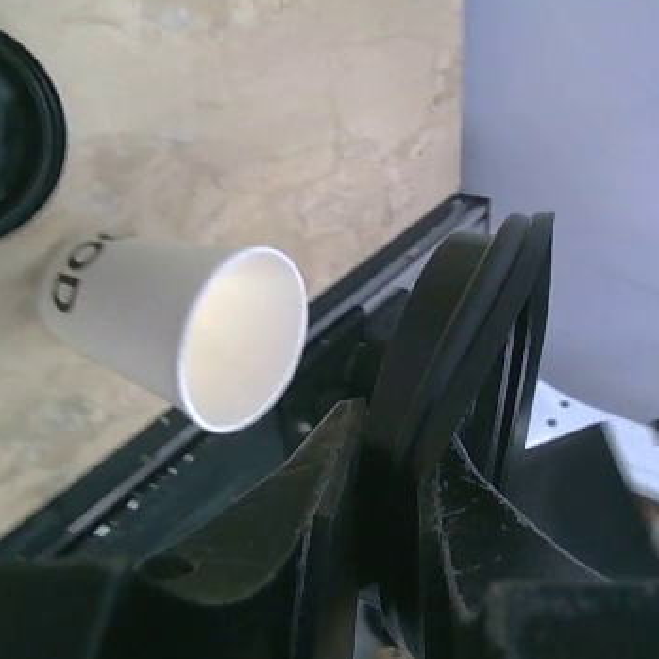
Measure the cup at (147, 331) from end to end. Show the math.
Physical size ≈ 12.6 cm
Opposite edges: (45, 322), (302, 345)
Apparent size = √((302 - 45)² + (345 - 322)²) = 258 px
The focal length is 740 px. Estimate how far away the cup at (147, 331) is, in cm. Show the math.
Distance = focal length · physical size / apparent size = 740 · 12.6 / 258 = 36.1 cm
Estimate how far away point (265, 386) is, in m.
0.370
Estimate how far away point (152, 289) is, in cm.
32.1
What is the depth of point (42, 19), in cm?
33.4
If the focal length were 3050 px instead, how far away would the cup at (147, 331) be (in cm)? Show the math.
Distance = focal length · physical size / apparent size = 3050 · 12.6 / 258 = 149.0 cm
